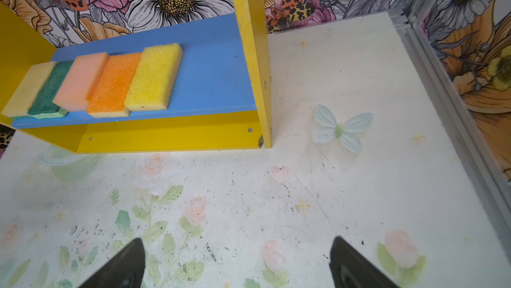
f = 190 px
how far ahead of the gripper tips is the dark green sponge located at [45, 110] along its axis
[a] 26 cm
[b] 14 cm
Answer:
[a]
Depth estimate for the orange sponge located at [106, 103], please.
[a] 111 cm
[b] 30 cm
[c] 212 cm
[d] 58 cm
Answer:
[b]
how far should the hand go to the side and up or down to be in front of the stray yellow sponge located at [153, 82]
[a] left by 13 cm; down by 3 cm
[b] left by 13 cm; up by 3 cm
[c] right by 13 cm; down by 3 cm
[d] right by 13 cm; up by 3 cm
Answer:
[b]
